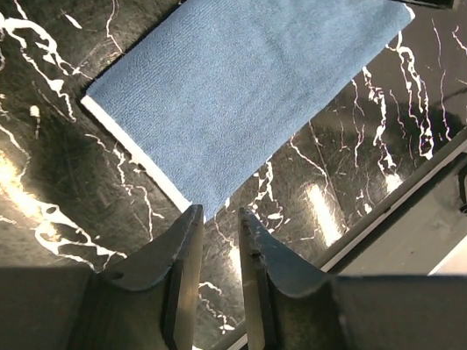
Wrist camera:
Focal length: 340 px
In 3D, how far are the fingertips from the towel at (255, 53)? Answer in a sentence.

The towel lies roughly 149 millimetres from the fingertips.

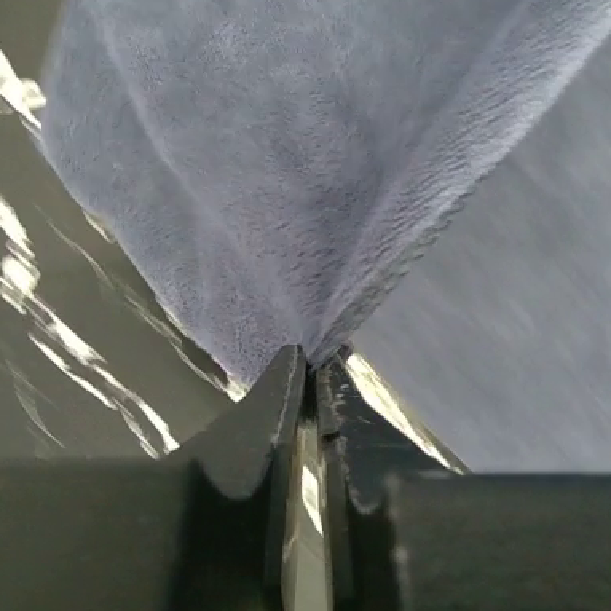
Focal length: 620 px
In 3D, how far are the fingertips from the towel at (286, 83)? Answer in a sentence.

The towel at (286, 83) lies roughly 130 millimetres from the fingertips.

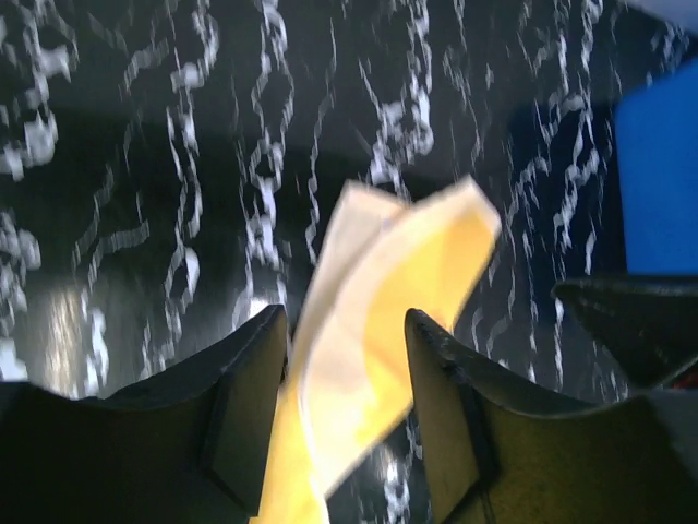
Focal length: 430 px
In 3D, how far are the fingertips from the towel at (420, 257)? Answer in a sentence.

The towel at (420, 257) lies roughly 240 millimetres from the fingertips.

